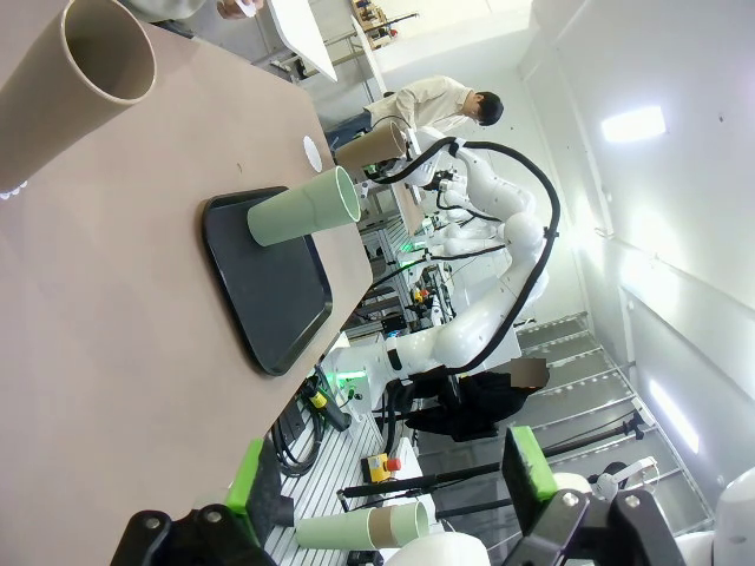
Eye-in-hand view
How far is the tan cup located at (69,106) from me, looking through this camera?
~18.2 centimeters
What's your best estimate of how long the mint green cup located at (319,205) is?
~16.9 centimeters
Give me the width of the mint green cup located at (319,205), please.
~7.2 centimeters
How far does the camera sit from the mint green cup located at (319,205)?
~58.7 centimeters
